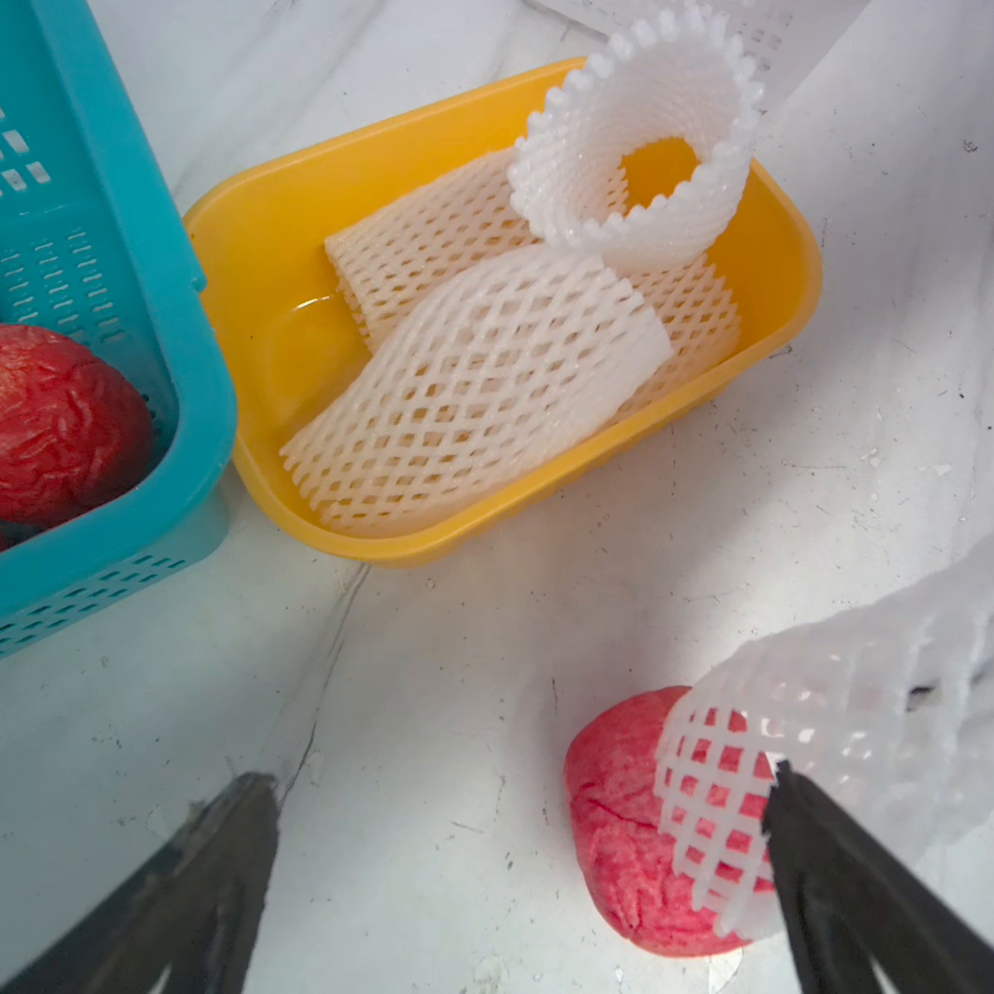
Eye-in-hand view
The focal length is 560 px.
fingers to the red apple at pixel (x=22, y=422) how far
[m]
around 0.20 m
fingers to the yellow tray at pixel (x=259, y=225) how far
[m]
around 0.23 m
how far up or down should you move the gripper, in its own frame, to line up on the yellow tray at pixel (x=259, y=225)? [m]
up by 0.07 m
